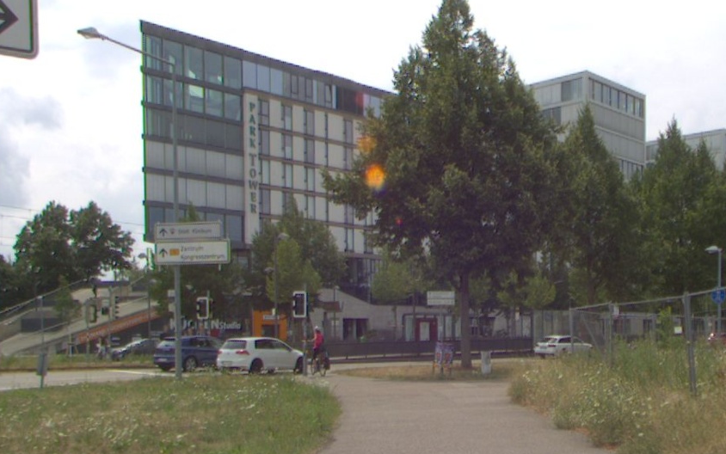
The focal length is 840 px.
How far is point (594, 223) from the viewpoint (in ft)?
133

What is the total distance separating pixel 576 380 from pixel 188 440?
6760mm

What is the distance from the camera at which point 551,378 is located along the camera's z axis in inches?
614

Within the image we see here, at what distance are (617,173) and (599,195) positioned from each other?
7.71 ft

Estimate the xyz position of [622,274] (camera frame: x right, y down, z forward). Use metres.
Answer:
(12.58, 2.17, 40.15)

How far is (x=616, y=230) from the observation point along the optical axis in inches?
1576

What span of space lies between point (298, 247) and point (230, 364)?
2690 cm

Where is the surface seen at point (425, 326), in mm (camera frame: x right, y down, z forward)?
(5072, 7712, 67680)

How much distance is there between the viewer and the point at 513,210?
33832 millimetres

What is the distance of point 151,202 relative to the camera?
80530 millimetres

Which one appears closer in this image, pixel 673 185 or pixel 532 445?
pixel 532 445

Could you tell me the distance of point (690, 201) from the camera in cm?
4708

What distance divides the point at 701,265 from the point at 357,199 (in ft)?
74.6

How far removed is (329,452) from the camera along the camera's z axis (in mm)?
10814

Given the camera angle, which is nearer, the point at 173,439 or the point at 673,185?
the point at 173,439

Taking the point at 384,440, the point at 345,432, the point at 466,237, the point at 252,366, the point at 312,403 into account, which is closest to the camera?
the point at 384,440

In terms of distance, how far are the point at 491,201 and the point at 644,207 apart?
47.7ft

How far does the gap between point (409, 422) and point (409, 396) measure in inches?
240

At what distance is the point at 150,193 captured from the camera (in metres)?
80.6

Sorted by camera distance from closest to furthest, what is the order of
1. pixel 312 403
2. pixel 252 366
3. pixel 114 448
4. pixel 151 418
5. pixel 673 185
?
1. pixel 114 448
2. pixel 151 418
3. pixel 312 403
4. pixel 252 366
5. pixel 673 185

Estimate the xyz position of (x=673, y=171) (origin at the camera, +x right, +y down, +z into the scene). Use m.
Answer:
(17.93, -3.09, 48.28)

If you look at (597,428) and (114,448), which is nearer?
(114,448)

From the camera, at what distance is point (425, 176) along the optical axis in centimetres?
3308
